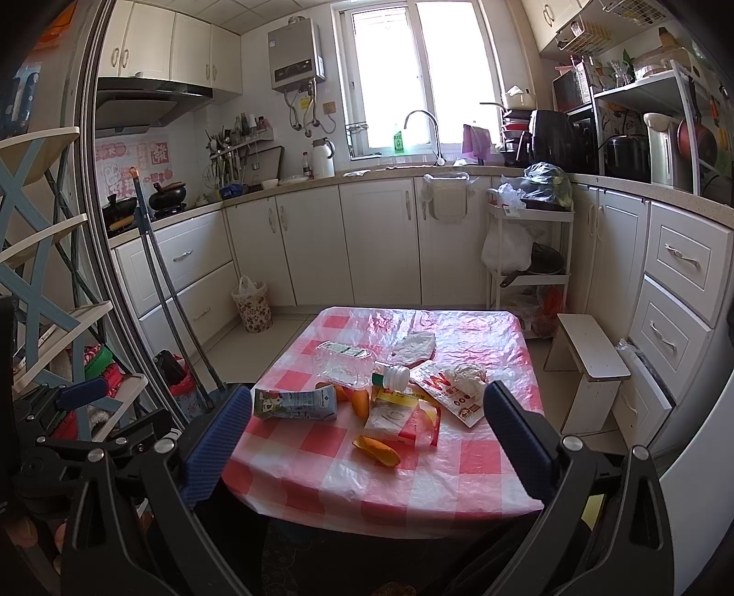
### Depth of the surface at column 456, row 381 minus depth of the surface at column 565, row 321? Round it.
I'd say -44 cm.

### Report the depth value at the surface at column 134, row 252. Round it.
Close to 90 cm.

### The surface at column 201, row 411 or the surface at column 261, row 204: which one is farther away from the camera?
That would be the surface at column 261, row 204.

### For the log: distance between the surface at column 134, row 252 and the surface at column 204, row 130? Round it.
It comes to 138 cm.

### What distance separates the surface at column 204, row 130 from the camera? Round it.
Approximately 162 cm.

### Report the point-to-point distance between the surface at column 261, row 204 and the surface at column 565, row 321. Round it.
I'd say 158 cm.

